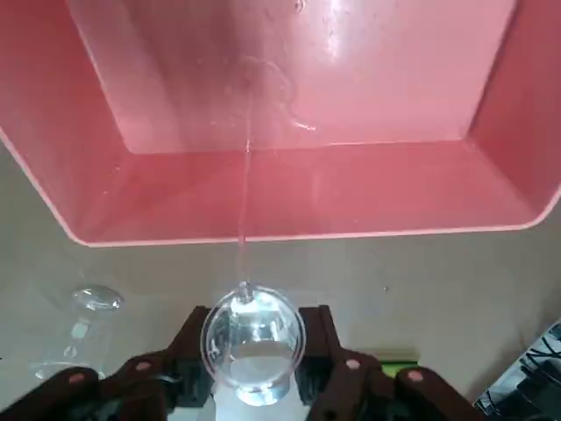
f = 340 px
Measured from the camera, is the waste liquid container located at (308,192) farther than pixel (443,302)? True or false? Answer: false
How far away does pixel (299,284) sit from the point where this was shot? Answer: roughly 447 mm
Camera distance of pixel (176,352)? Answer: roughly 110 mm
i need the depth for pixel (305,276) Answer: roughly 435 mm
